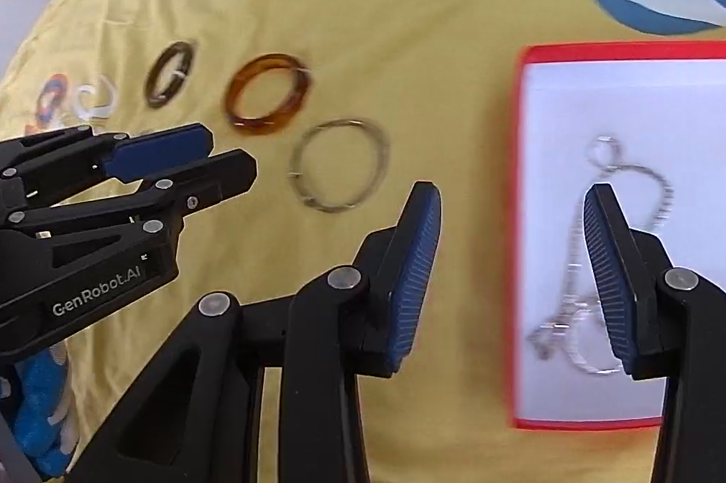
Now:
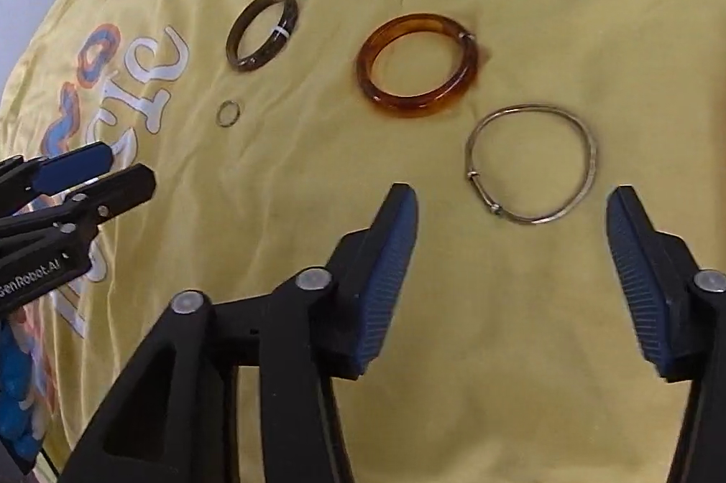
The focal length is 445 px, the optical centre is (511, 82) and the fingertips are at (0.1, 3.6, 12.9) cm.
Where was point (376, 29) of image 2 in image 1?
[240, 69]
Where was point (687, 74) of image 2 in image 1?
[463, 86]
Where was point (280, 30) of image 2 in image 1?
[178, 73]
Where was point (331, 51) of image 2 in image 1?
[212, 87]
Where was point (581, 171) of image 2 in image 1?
[373, 171]
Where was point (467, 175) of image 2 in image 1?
[290, 176]
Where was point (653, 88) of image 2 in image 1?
[433, 100]
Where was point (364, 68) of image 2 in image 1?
[230, 99]
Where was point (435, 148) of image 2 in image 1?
[272, 157]
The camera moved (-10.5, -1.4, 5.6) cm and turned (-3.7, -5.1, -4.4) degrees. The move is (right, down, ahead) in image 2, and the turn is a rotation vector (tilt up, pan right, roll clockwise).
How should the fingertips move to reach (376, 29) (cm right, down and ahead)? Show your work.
Match in image 1: (240, 69)
Lens distortion: too large to triangulate
Estimated depth: about 27.8 cm
Right of the camera: about -8.8 cm
Down from the camera: about -3.4 cm
From the fingertips = (right, down, depth) - fingertips = (-8.8, -3.4, 27.8) - (0.1, 3.6, 12.9) = (-8.9, -7.0, 14.9) cm
Between the fingers? no
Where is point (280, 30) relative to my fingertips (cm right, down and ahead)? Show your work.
Match in image 1: (178, 73)
Lens distortion: too large to triangulate
Estimated depth: about 29.4 cm
Right of the camera: about -17.0 cm
Down from the camera: about -3.8 cm
From the fingertips = (right, down, depth) - fingertips = (-17.0, -3.8, 29.4) - (0.1, 3.6, 12.9) = (-17.1, -7.4, 16.5) cm
Between the fingers? no
